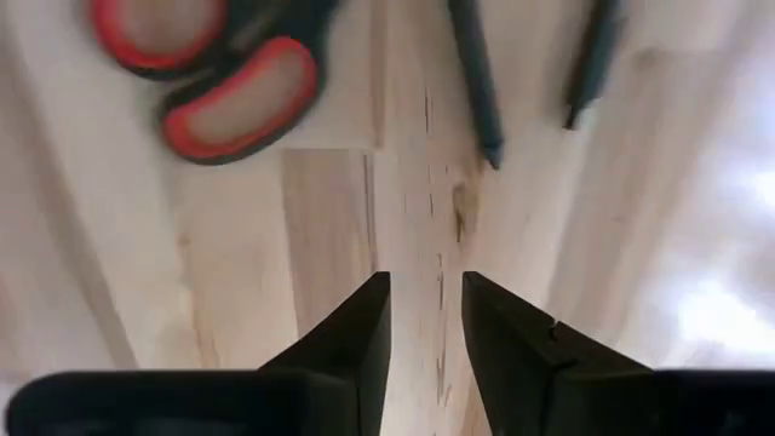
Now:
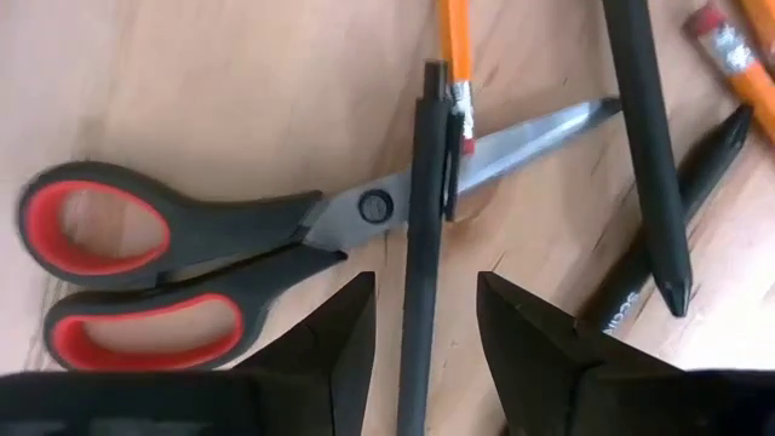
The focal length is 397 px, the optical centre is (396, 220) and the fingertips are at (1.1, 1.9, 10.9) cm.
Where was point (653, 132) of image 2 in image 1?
out of view
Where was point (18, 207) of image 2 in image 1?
[93, 10]
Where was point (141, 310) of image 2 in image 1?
[225, 83]
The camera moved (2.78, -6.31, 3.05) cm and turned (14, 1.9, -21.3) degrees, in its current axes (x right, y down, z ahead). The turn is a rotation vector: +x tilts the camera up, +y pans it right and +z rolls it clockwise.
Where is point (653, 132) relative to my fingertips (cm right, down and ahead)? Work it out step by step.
Same point in image 1: out of view, so can't triangulate
Depth: about 11.0 cm
Right of the camera = (x - centre x) * depth / focal length = (653 - 396) * 11.0 / 397 = 7.1 cm
Down from the camera = (y - centre y) * depth / focal length = (132 - 220) * 11.0 / 397 = -2.4 cm
From the fingertips = (right, down, depth) - fingertips = (7.1, -2.4, 11.0) - (1.1, 1.9, 10.9) = (6.0, -4.3, 0.1) cm
Would the fingertips close on that exact spot? no
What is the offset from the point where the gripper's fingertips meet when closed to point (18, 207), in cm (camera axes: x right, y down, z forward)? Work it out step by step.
Same point in image 1: (93, 10)
Lens distortion: small
Without the rotation = (93, 10) rotated by (-14, -1.9, 21.3) degrees = (181, 32)
Shift in y = 32 - 207 = -175 px
Pixels from centre = 32 - 220 = -188 px
Depth = (focal length * move down - pixels from centre * move ahead) / shift = (397 * (-6.31) - (-188) * 3.05) / (-175) = (-2505.07 - (-573.4)) / (-175) = -1931.67 / (-175) = 11.0 cm
Right of the camera = (x - centre x) * depth / focal length = (18 - 396) * 11.0 / 397 = -10.5 cm
Down from the camera = (y - centre y) * depth / focal length = (207 - 220) * 11.0 / 397 = -0.4 cm
From the fingertips = (right, down, depth) - fingertips = (-10.5, -0.4, 11.0) - (1.1, 1.9, 10.9) = (-11.6, -2.3, 0.1) cm
Would the fingertips close on that exact spot? no
